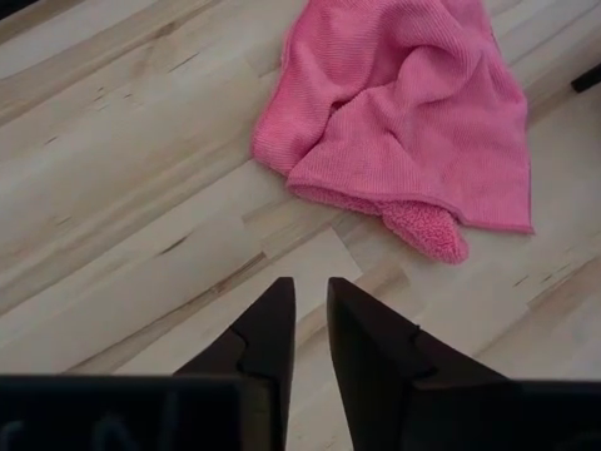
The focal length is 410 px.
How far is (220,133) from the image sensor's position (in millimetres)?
288

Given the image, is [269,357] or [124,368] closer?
[269,357]

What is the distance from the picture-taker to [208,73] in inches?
11.44

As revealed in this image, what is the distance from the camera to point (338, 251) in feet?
0.959

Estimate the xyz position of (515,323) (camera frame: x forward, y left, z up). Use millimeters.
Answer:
(308, -158, -73)

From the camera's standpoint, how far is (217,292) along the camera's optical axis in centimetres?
27.5

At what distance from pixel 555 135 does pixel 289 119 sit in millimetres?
215

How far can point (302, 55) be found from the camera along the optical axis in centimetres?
28.7

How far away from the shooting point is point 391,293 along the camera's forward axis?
0.969 feet

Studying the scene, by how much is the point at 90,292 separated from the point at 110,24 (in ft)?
0.625

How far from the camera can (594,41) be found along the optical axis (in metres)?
0.347

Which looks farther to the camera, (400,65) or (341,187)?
(400,65)

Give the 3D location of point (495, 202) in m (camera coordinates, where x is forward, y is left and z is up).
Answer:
(0.310, -0.144, 0.017)

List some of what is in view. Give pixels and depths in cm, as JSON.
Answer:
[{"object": "pink cloth", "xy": [403, 112], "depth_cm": 27.8}]

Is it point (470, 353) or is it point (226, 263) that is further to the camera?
point (470, 353)

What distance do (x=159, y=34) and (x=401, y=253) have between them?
0.777 feet

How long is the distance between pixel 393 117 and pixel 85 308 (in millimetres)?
242

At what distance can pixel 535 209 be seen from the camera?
32.2 cm
